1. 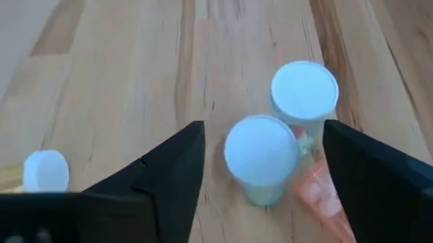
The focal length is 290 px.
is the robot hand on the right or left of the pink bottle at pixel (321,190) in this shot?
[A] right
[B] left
B
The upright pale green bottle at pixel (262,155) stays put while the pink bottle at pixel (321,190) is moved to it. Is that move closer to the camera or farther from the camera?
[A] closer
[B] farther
A
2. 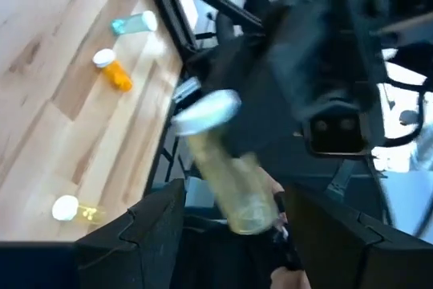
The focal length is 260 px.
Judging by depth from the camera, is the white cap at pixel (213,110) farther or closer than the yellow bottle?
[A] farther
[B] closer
B
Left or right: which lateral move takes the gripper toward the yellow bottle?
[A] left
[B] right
A
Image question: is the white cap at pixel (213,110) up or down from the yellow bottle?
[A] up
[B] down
B
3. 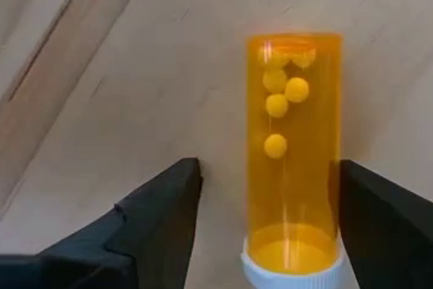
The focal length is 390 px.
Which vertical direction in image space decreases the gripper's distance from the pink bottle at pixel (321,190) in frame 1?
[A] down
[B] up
A
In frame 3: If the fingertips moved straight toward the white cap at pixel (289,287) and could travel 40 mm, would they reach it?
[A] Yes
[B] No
A
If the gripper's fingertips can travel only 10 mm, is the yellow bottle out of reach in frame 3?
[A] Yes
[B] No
A
